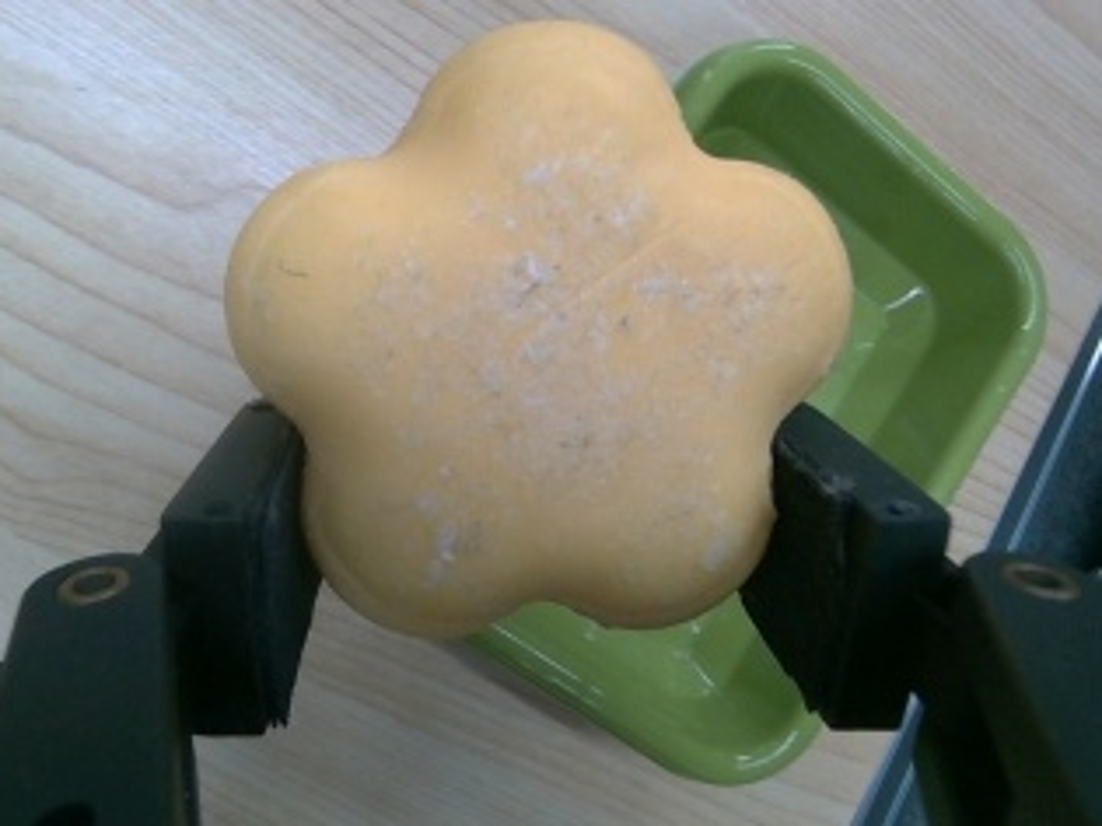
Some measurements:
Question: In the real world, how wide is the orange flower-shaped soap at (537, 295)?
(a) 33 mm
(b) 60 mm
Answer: b

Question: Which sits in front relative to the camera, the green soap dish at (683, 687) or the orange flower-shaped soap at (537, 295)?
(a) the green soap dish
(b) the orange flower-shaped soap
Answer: b

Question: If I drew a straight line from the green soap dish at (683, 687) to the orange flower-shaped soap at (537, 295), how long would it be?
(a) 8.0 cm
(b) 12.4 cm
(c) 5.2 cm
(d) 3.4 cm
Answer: b

